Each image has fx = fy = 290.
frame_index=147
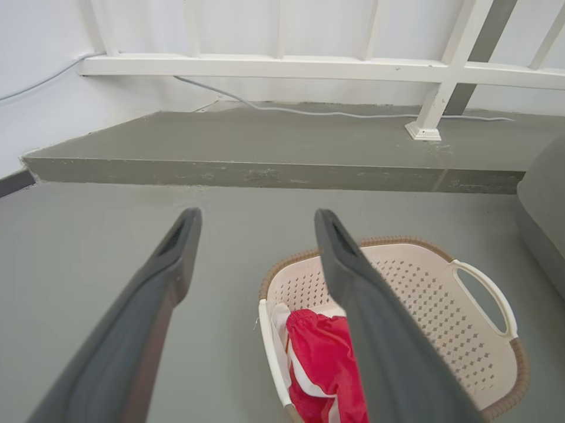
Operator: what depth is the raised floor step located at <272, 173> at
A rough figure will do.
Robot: 69cm
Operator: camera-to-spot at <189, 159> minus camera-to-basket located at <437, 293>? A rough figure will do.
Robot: 20cm
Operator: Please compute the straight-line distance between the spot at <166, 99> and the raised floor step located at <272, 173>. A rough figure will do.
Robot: 42cm
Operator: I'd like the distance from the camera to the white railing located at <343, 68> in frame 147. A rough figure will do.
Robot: 66cm
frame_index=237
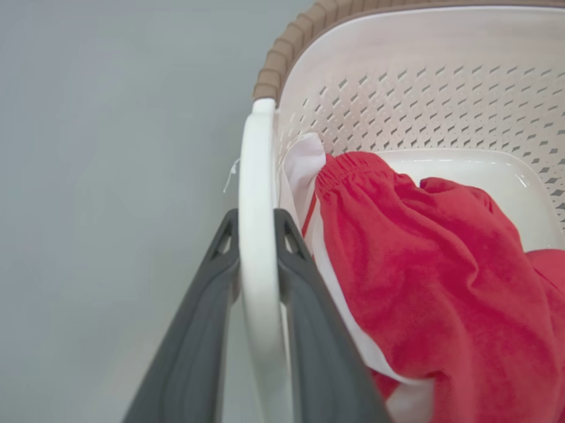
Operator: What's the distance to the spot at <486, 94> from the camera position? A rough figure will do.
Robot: 20cm
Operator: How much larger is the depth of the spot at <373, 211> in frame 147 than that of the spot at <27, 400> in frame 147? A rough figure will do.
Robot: 33cm
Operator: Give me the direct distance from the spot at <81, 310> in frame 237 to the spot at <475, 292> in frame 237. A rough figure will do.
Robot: 25cm
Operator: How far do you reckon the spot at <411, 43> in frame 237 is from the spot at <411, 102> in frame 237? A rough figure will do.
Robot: 4cm
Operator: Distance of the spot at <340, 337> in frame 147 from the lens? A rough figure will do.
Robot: 38cm
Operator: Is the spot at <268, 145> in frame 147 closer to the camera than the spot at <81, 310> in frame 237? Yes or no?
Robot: no
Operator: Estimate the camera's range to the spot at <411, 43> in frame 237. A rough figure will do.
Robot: 17cm
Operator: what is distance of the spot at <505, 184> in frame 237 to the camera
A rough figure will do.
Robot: 25cm
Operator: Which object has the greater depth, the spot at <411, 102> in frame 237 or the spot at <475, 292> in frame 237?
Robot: the spot at <411, 102> in frame 237
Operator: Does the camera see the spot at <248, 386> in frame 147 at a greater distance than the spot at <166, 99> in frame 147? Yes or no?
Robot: no
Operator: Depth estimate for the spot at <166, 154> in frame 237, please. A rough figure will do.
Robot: 24cm
